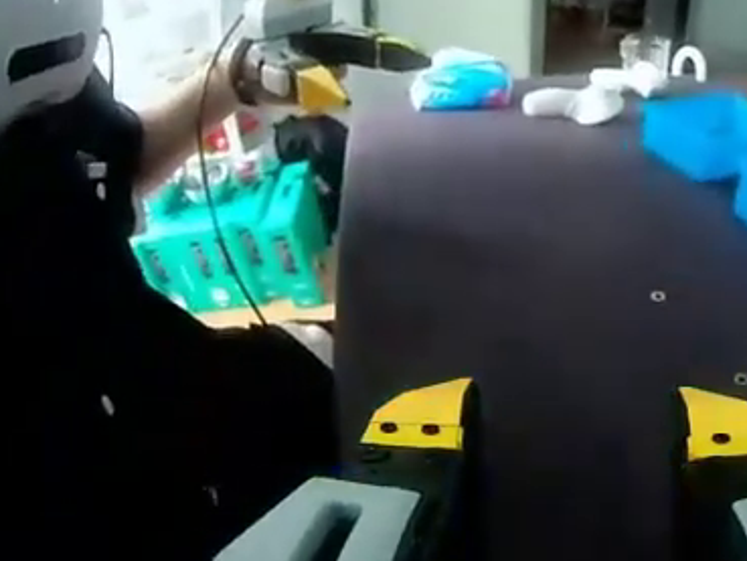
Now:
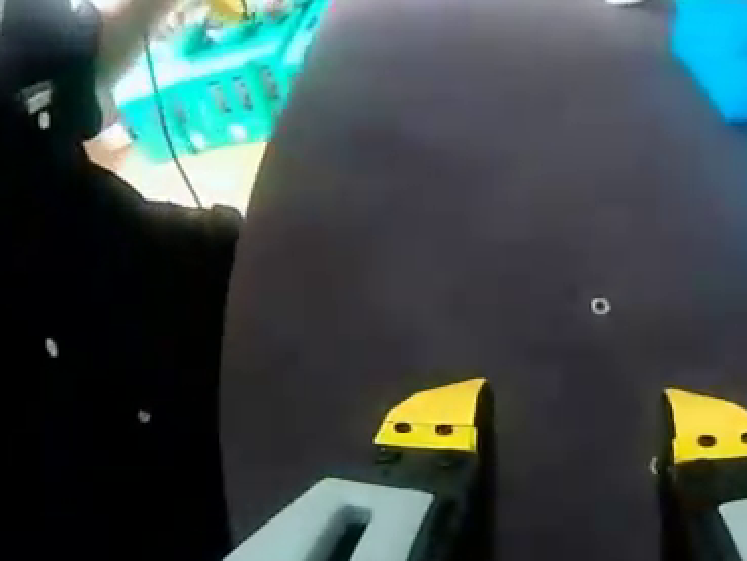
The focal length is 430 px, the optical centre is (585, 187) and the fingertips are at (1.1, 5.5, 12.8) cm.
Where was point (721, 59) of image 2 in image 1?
[685, 139]
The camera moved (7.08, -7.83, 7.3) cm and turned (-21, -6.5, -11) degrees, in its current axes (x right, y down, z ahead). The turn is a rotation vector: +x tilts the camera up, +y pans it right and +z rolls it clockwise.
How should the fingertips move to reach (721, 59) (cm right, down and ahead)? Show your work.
Same point in image 1: (685, 139)
Lens distortion: too large to triangulate
Estimated depth ≈ 30.6 cm
Right of the camera ≈ 10.3 cm
Down from the camera ≈ -9.8 cm
Offset = (right, down, depth) - fingertips = (10.3, -9.8, 30.6) - (1.1, 5.5, 12.8) = (9.2, -15.3, 17.8) cm
Is that point where the fingertips would close? no
